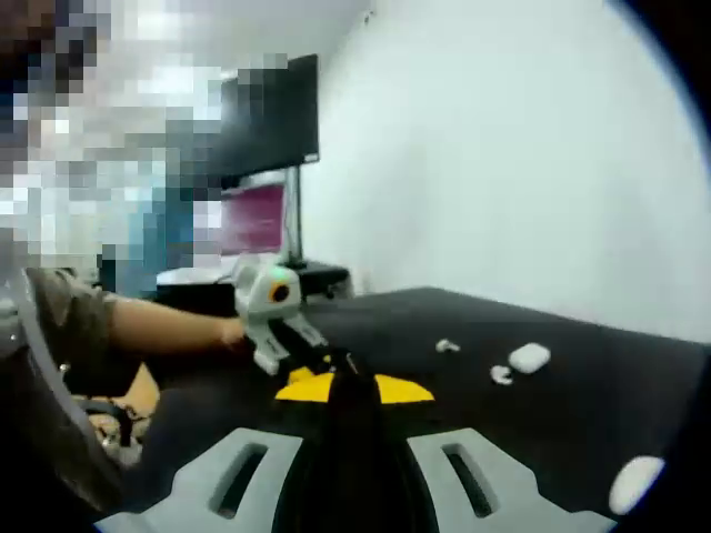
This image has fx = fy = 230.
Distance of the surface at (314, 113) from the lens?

50.9 cm or so.

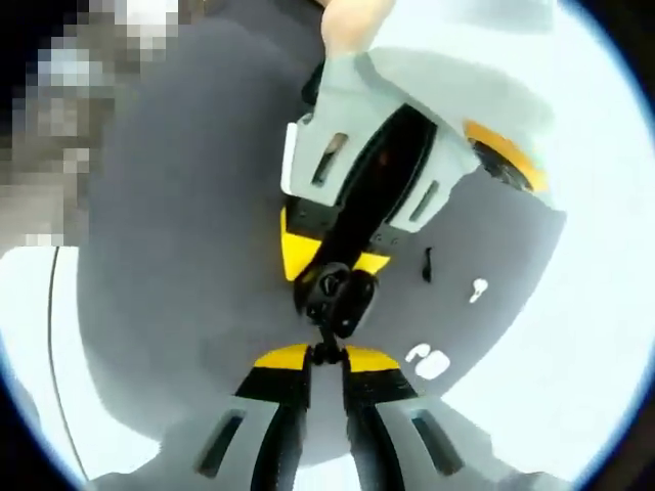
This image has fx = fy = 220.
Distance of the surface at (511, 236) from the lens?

21.2 cm or so.

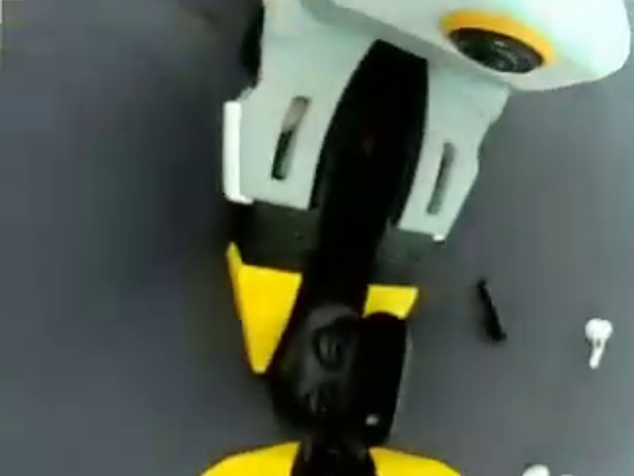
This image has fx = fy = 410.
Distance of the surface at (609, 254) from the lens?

24.2 cm or so.

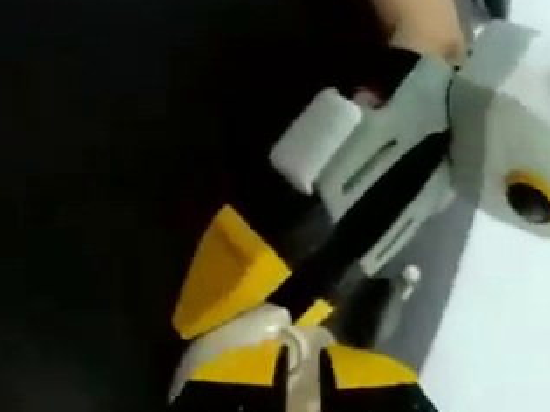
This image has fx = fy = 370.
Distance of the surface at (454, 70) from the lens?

11.7 cm or so.

